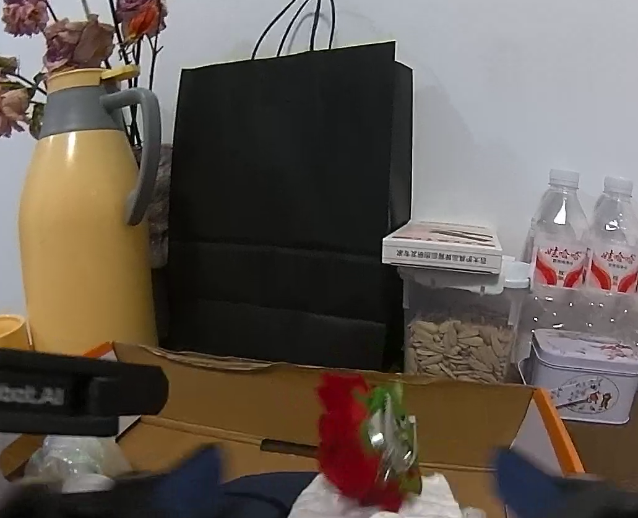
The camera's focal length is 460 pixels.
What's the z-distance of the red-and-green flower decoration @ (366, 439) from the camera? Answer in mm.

Approximately 127 millimetres.

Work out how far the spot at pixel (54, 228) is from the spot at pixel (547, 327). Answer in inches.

Approximately 19.3 inches.

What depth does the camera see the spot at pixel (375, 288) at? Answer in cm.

Approximately 42.2 centimetres.

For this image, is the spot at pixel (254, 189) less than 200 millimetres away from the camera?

No.

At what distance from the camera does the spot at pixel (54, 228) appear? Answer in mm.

Approximately 370 millimetres.

